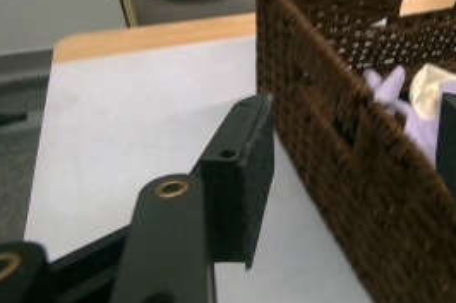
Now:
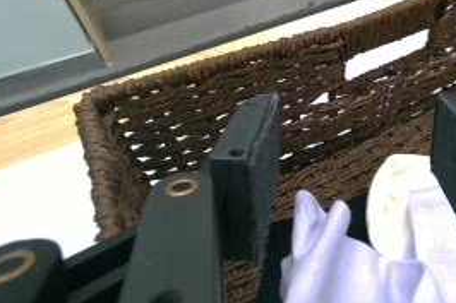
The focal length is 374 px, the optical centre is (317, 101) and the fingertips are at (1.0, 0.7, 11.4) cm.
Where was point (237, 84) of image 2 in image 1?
out of view
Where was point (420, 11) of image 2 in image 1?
out of view
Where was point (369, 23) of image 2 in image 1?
out of view
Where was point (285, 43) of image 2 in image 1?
out of view
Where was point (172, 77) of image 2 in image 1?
out of view
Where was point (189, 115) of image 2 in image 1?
[305, 4]
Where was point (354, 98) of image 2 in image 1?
[403, 28]
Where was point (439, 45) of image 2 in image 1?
out of view
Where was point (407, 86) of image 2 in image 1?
[438, 32]
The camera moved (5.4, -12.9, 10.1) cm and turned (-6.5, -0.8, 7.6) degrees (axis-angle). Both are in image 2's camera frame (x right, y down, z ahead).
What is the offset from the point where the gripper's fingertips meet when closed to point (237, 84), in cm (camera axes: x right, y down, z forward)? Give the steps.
Match in image 1: out of view, so can't triangulate
Depth by eye ≈ 22.1 cm
Right of the camera = (x - centre x) · depth / focal length = (237 - 317) · 22.1 / 374 = -4.7 cm
Down from the camera = (y - centre y) · depth / focal length = (84 - 101) · 22.1 / 374 = -1.0 cm
Offset = (right, down, depth) - fingertips = (-4.7, -1.0, 22.1) - (1.0, 0.7, 11.4) = (-5.7, -1.7, 10.7) cm
Is that point where the fingertips would close? no
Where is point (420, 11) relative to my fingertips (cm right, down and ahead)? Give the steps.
Match in image 1: out of view, so can't triangulate
Depth by eye ≈ 26.1 cm
Right of the camera = (x - centre x) · depth / focal length = (420 - 317) · 26.1 / 374 = 7.2 cm
Down from the camera = (y - centre y) · depth / focal length = (11 - 101) · 26.1 / 374 = -6.3 cm
Offset = (right, down, depth) - fingertips = (7.2, -6.3, 26.1) - (1.0, 0.7, 11.4) = (6.2, -7.0, 14.7) cm
Is that point where the fingertips would close? no
